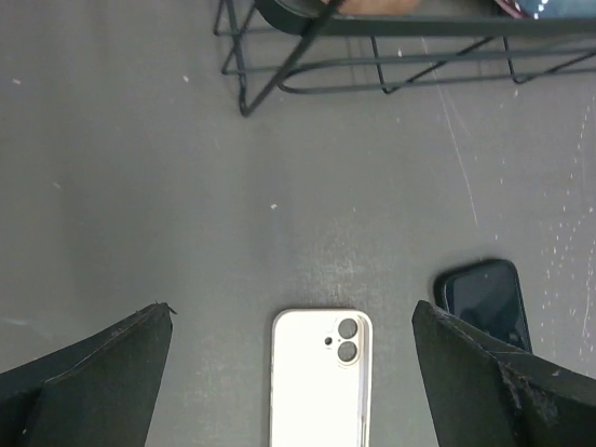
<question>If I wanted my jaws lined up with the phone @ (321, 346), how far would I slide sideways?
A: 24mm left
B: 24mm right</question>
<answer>B</answer>
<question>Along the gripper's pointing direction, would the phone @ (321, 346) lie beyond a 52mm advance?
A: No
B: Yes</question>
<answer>B</answer>
